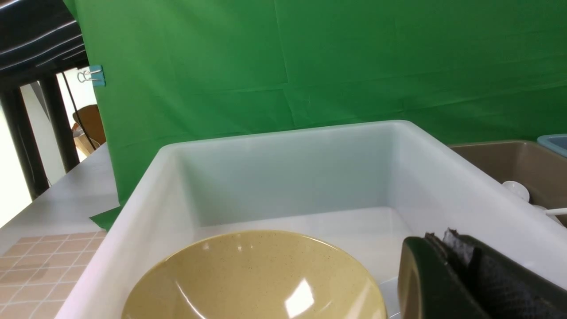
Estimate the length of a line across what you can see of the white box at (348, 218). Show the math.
Physical size ≈ 40.7 cm
Edge pixels: (115, 221), (548, 216)
Size in the image = √((548 − 115)² + (221 − 216)²) = 433 px
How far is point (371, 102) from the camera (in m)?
0.670
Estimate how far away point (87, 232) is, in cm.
71.0
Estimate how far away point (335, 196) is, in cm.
67.7
